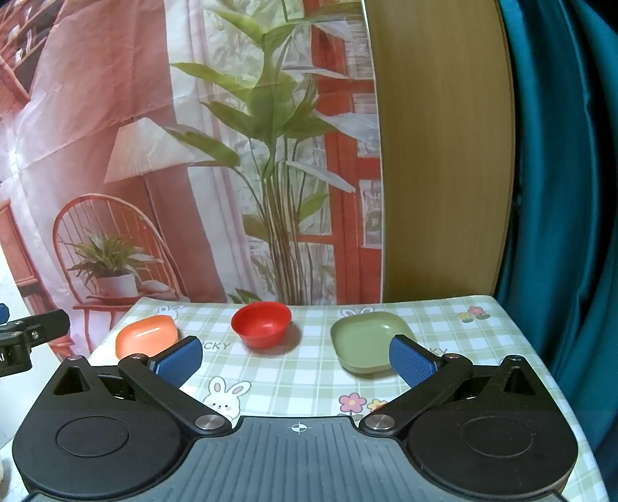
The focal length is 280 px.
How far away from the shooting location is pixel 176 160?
0.551 metres

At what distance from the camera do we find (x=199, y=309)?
704 millimetres

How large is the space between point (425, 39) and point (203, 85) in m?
0.470

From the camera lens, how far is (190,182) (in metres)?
0.578

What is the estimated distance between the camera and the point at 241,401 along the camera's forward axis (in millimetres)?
439

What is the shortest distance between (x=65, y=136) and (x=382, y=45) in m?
0.772

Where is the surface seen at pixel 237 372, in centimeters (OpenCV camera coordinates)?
(-10.5, 18.8, 49.9)

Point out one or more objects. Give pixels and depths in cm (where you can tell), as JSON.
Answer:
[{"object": "teal curtain", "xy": [560, 193]}, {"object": "orange plate", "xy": [145, 334], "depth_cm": 59.5}, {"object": "wooden panel", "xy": [440, 155], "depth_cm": 51.5}]

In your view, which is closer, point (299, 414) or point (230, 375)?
point (299, 414)

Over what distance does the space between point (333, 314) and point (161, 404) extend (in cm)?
59.3

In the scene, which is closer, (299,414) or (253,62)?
(299,414)

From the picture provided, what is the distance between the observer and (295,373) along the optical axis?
48.8 cm

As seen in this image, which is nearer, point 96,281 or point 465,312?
point 465,312

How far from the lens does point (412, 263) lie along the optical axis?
2.078ft

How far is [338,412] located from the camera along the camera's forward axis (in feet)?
1.325

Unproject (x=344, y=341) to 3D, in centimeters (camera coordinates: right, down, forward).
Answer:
(9.5, 13.9, 53.8)

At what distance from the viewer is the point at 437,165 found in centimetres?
52.6

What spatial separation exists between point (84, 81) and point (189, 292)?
645 mm
